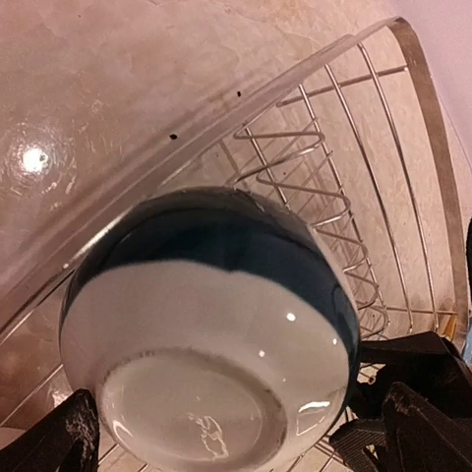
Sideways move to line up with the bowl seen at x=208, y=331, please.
left: 0.7 cm

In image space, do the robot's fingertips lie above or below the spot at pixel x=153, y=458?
above

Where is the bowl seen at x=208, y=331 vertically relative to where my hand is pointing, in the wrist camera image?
up: 3.3 cm

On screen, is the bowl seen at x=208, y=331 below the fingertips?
no

